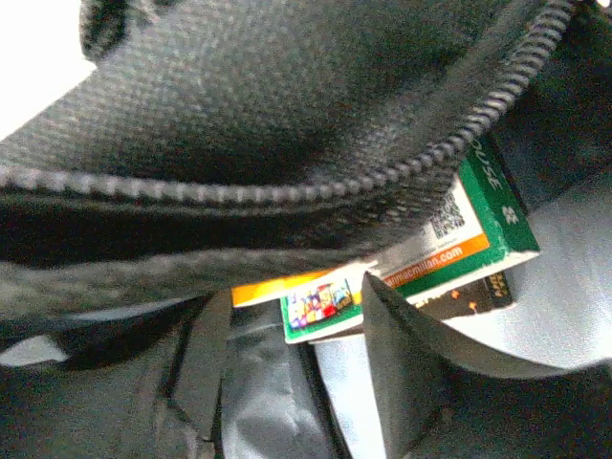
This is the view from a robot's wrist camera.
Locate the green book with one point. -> x=478, y=215
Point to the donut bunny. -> This image doesn't seem to have a donut bunny in it.
